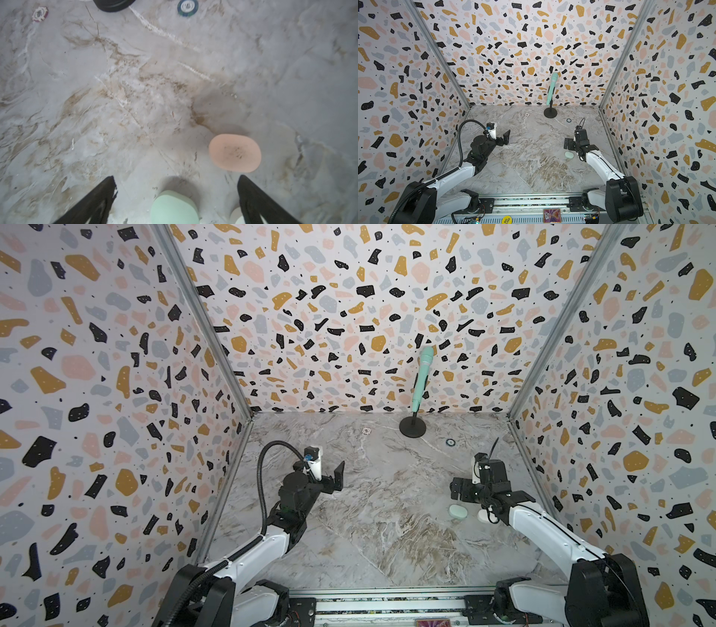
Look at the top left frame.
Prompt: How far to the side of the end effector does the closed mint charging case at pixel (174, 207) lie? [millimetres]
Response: 1 to the left

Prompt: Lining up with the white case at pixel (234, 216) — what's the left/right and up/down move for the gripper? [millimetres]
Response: 70 to the right / 81 down

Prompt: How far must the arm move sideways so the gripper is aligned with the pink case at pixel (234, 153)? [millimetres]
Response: 72 to the right

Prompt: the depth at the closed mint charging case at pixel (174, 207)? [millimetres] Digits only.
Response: 155

